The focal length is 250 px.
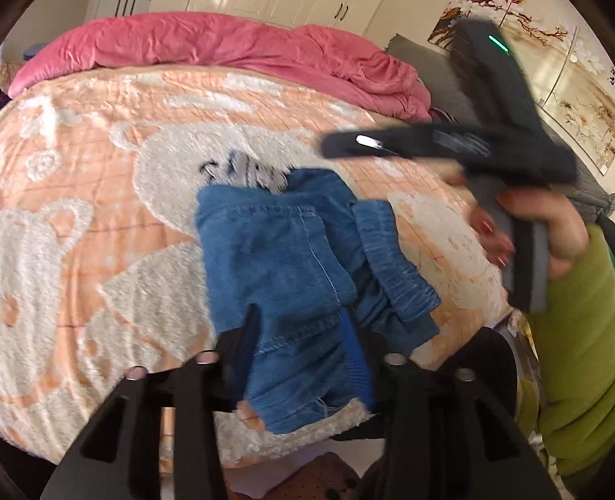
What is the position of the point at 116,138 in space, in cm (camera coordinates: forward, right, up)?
(21.9, -24.4, 14.4)

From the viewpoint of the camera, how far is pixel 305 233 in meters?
0.173

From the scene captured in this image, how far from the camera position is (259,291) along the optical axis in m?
0.148

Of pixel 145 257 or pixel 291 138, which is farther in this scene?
pixel 291 138

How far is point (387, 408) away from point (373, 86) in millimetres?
982

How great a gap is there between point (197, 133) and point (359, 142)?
26.4 centimetres

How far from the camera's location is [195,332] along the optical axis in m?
0.145

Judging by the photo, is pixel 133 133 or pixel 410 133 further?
pixel 133 133

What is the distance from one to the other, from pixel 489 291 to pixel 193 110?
584 millimetres

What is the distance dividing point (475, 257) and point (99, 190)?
1.798 ft

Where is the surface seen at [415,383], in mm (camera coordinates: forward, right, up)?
(63, 34, -41)

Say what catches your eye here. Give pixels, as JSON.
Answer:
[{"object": "peach bear blanket", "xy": [84, 211]}, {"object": "pink duvet", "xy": [232, 44]}, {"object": "pants", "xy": [323, 192]}]

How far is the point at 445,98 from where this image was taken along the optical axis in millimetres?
1242

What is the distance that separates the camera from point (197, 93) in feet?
1.241

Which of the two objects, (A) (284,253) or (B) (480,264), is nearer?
(A) (284,253)

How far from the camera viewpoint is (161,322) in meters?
0.137

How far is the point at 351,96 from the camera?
0.752m

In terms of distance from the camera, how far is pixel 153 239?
0.550ft
